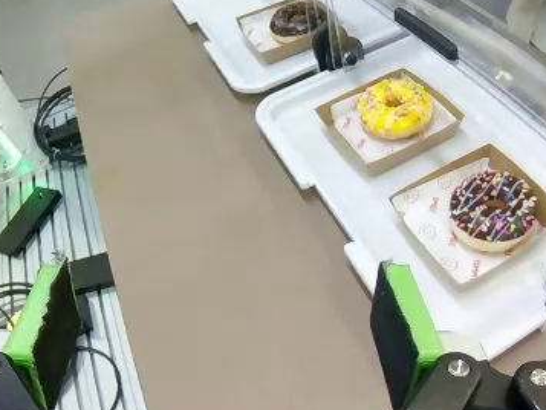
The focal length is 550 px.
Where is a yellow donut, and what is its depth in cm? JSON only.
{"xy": [396, 104], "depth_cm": 67.1}
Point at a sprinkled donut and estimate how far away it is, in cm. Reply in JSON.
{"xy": [494, 204], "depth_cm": 49.6}
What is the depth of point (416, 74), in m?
0.717
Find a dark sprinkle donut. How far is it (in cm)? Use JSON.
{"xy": [286, 20], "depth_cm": 89.7}
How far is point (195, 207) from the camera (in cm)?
67.7
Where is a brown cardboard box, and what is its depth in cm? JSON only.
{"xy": [325, 110], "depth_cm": 69.8}
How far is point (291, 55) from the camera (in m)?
0.838
